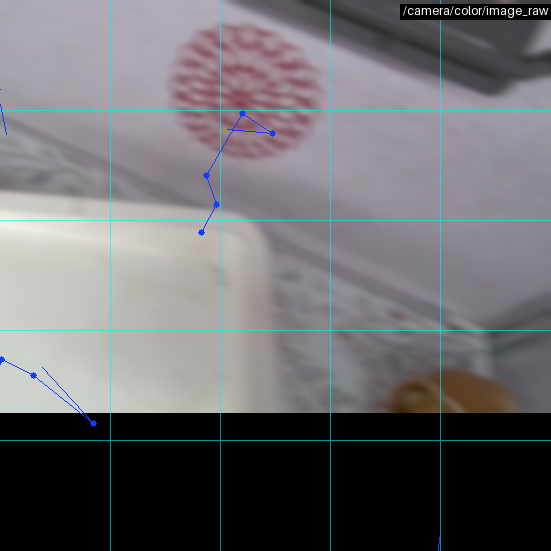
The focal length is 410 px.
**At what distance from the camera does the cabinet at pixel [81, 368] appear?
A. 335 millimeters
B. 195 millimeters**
B

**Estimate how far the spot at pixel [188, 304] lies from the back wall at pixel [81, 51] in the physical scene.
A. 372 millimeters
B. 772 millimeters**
A

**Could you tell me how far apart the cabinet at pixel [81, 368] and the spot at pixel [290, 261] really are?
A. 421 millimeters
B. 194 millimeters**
A

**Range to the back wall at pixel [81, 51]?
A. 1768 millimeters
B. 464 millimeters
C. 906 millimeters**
B

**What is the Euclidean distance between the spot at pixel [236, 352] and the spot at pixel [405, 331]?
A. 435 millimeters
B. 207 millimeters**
A

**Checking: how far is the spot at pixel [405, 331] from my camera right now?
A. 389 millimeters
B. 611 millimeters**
B

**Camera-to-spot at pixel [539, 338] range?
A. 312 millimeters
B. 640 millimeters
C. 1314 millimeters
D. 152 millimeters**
B

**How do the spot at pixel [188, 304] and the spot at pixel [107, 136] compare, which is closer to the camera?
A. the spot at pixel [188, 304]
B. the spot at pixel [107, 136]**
A

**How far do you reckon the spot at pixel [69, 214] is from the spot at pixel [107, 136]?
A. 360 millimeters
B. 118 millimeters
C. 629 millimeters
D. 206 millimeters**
A

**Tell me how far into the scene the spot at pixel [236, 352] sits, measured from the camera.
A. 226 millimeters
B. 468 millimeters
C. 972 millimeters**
A

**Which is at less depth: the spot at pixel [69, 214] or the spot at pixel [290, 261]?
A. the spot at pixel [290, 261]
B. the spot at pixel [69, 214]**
B

